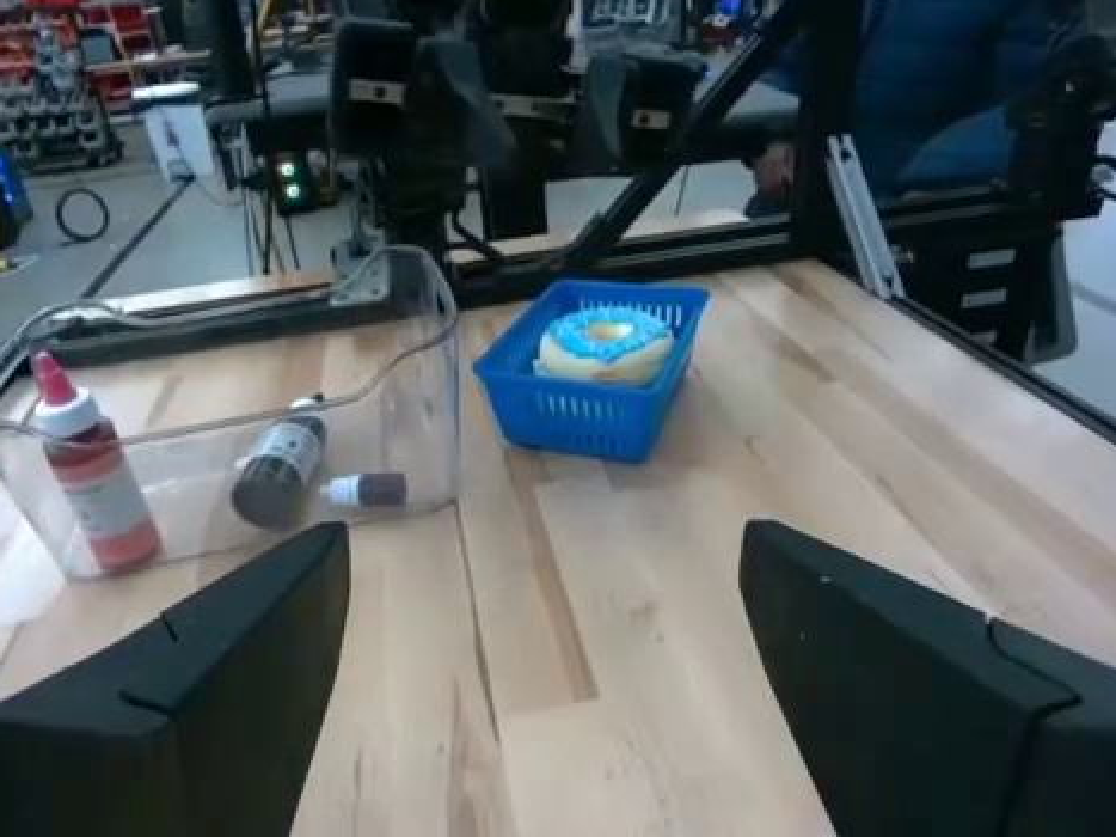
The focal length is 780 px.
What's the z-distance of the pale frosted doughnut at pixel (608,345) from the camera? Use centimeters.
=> About 45.6 cm.
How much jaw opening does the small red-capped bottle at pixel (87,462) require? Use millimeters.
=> Around 36 mm across.
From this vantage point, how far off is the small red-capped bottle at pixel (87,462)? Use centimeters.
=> The depth is 38.2 cm.
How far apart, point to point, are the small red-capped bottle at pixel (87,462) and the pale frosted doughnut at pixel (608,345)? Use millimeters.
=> Somewhere around 287 mm.
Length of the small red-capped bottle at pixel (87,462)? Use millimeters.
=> around 120 mm
